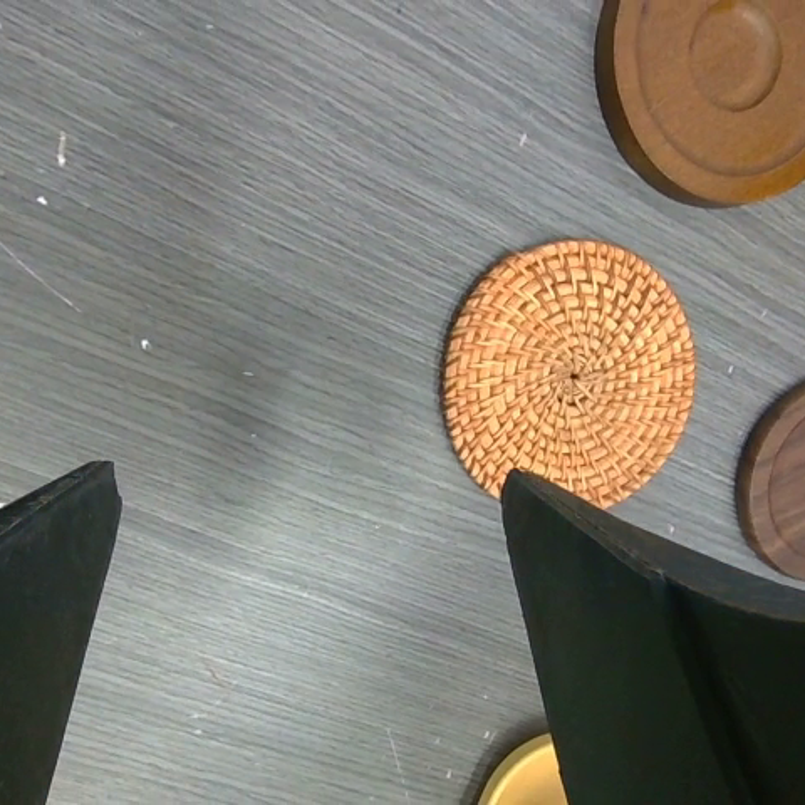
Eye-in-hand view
Prompt: is the wooden coaster near (797,465) left of the jaws
Response: no

Prompt: How far is the woven coaster near (571,356) displaced sideways from the gripper fingers, in cm?
Response: 9.7 centimetres to the right

Prompt: What's the approach-axis offset to the woven coaster near (571,356) from the fingertips, in cm?
Response: roughly 9.1 centimetres

Prompt: How far must you still advance to be level with the wooden coaster near (797,465), in cm?
Response: roughly 7.4 centimetres

